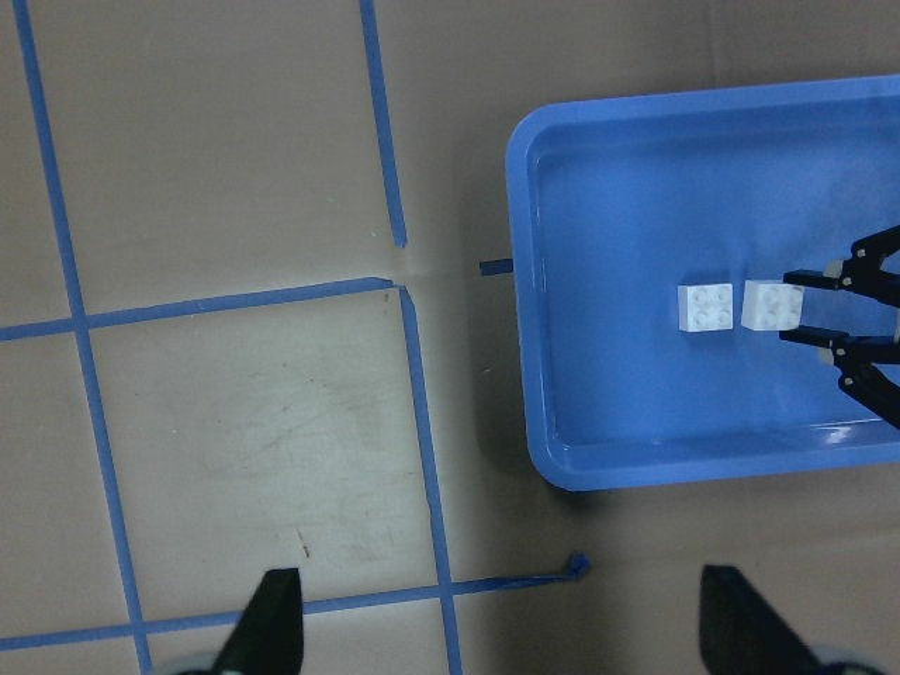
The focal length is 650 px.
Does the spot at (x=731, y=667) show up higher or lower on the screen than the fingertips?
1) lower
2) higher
1
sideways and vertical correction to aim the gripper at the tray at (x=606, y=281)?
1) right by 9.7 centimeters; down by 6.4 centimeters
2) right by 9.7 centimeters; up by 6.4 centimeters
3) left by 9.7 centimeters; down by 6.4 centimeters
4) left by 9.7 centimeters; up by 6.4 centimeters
2
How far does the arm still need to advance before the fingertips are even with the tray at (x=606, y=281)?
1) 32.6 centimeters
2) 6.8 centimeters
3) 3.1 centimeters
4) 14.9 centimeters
1
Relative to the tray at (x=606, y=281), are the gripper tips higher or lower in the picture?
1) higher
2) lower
2
